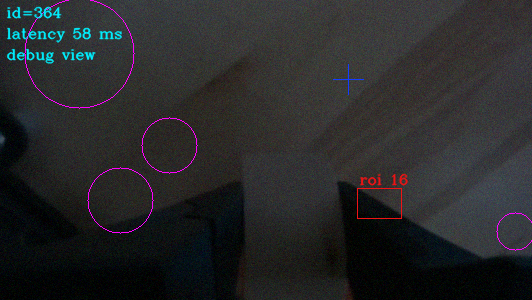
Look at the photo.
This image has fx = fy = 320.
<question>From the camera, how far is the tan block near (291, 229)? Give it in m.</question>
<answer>0.091 m.</answer>
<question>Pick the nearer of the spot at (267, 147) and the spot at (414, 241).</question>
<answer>The spot at (414, 241).</answer>
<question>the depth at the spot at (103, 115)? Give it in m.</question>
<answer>0.134 m.</answer>
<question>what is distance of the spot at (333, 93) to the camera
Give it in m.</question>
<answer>0.163 m.</answer>
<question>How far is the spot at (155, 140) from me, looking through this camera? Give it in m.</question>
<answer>0.143 m.</answer>
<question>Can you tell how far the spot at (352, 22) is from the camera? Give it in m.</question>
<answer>0.155 m.</answer>
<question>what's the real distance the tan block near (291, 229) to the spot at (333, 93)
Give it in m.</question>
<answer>0.093 m.</answer>
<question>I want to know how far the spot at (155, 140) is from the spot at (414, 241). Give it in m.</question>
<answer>0.114 m.</answer>
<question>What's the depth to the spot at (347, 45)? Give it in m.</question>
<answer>0.157 m.</answer>
